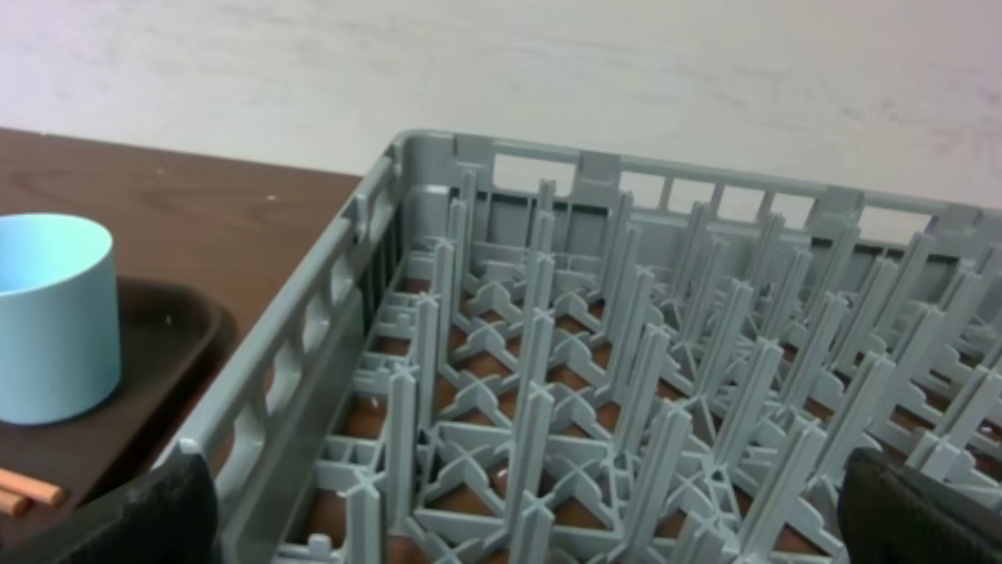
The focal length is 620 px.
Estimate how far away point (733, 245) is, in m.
0.455
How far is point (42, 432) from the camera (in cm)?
29.4
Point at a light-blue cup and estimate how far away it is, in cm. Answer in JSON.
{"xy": [21, 270], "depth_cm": 30.3}
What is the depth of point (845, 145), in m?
0.584
